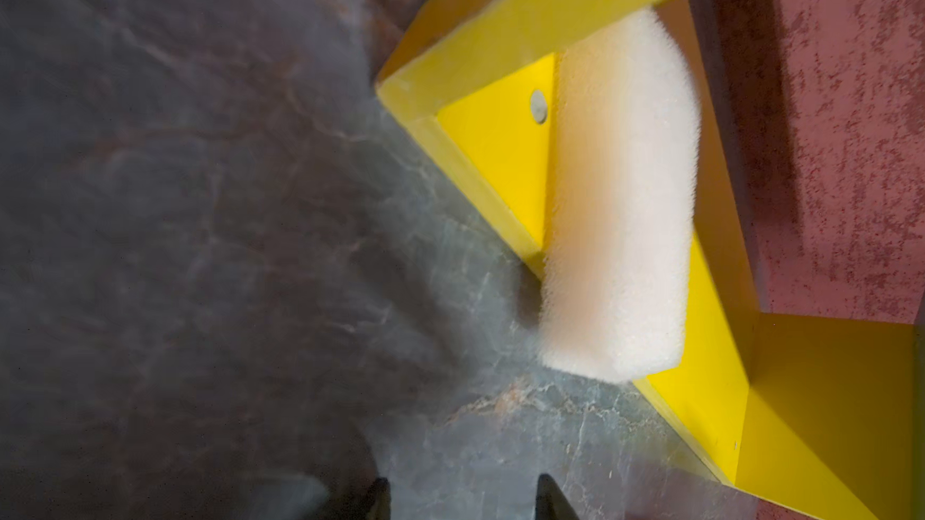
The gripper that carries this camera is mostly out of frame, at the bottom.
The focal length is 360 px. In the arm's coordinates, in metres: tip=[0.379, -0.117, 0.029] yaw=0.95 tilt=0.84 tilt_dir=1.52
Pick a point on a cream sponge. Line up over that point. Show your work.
Cream sponge: at (618, 197)
Going straight down, the gripper lands at: (416, 470)
Offset right in the image: about 0.055 m
Offset up in the image: about 0.078 m
Image right, in the arm's axes = (cos(yaw), sin(yaw)) = (cos(0.95), sin(0.95)) = (0.582, 0.813)
Image up, in the arm's axes = (-sin(yaw), cos(yaw)) = (-0.813, 0.582)
Move = offset right * image right + offset up * image up = 0.055 * (0.582, 0.813) + 0.078 * (-0.813, 0.582) = (-0.031, 0.090) m
Target = tip + move = (0.379, -0.117) + (-0.031, 0.090) = (0.348, -0.027) m
Length of the move = sqrt((-0.031)^2 + 0.090^2) = 0.095 m
Lined up before the move (within 0.02 m)? 0.095 >= 0.02, so no
